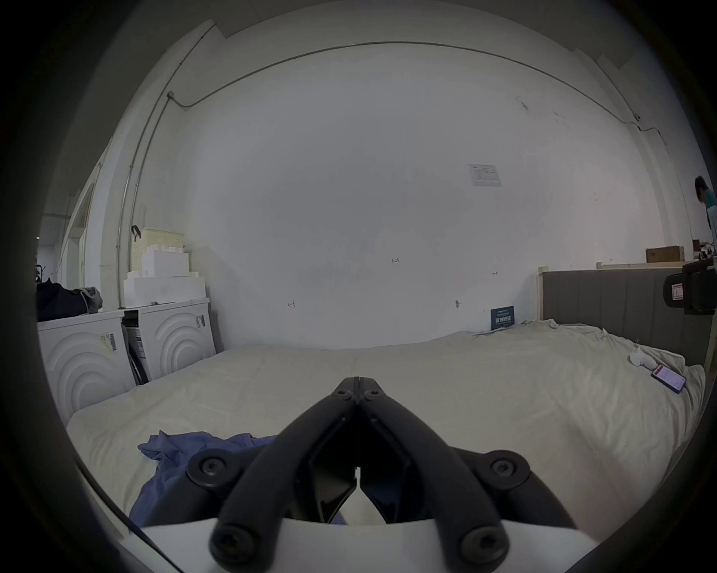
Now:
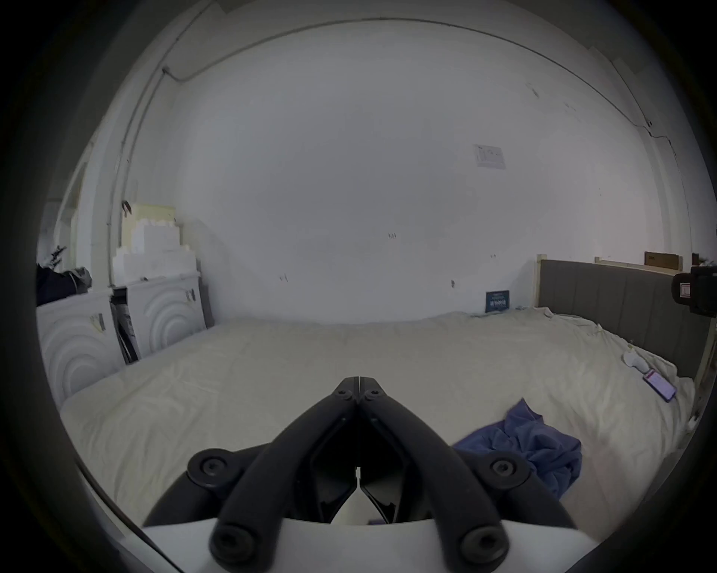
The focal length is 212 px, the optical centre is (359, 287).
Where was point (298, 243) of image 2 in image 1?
[304, 271]
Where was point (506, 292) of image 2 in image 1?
[511, 308]
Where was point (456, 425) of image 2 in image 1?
[462, 440]
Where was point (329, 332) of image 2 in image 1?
[337, 356]
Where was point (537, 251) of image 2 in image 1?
[538, 264]
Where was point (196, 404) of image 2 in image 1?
[208, 425]
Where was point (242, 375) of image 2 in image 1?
[253, 398]
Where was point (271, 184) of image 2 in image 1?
[277, 213]
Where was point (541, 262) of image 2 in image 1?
[543, 275]
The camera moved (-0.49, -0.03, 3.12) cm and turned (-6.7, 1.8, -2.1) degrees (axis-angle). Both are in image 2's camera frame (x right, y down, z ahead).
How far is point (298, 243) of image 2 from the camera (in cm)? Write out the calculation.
In image 1: (304, 271)
Lens distortion: small
Corrected for the turn = (304, 271) rotated by (6.7, -1.8, 2.1) degrees = (297, 243)
Shift in x = 297 − 298 = -1 px, too small to triangulate
Depth by eye ≈ 117.9 cm
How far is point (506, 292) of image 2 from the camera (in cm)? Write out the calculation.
In image 1: (511, 308)
Lens distortion: too large to triangulate
Depth by eye ≈ 111.6 cm
